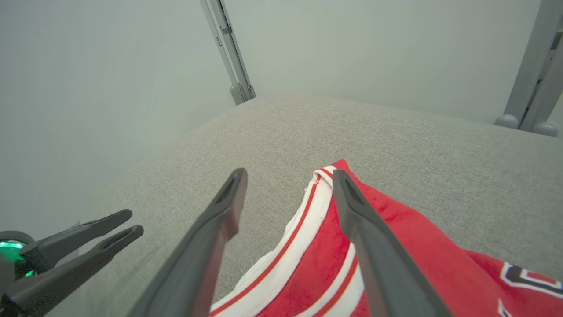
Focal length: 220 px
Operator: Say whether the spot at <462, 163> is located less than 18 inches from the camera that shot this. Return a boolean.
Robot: True
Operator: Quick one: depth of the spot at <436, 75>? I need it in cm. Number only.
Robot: 51.0
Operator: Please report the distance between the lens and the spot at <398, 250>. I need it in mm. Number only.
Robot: 65
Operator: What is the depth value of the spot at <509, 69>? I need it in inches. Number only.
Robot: 16.3
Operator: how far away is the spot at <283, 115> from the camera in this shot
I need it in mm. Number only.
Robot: 451
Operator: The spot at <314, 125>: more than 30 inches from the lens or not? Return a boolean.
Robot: False
